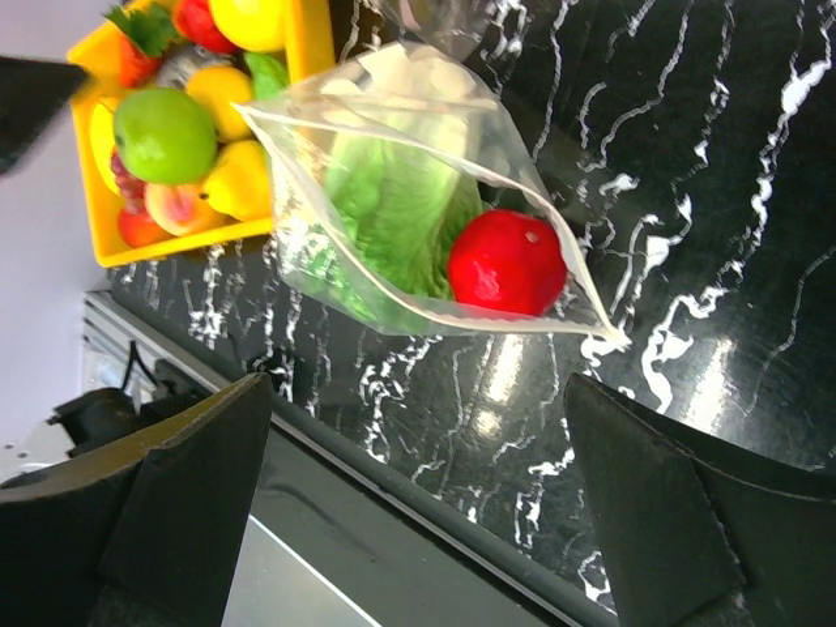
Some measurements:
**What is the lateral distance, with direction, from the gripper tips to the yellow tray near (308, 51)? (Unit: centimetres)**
8.8 left

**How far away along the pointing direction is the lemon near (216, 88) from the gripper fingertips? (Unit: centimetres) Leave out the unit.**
36.4

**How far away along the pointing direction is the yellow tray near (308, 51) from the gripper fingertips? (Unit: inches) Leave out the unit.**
13.4

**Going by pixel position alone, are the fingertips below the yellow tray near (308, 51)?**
yes

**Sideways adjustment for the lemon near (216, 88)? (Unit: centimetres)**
18.0 left

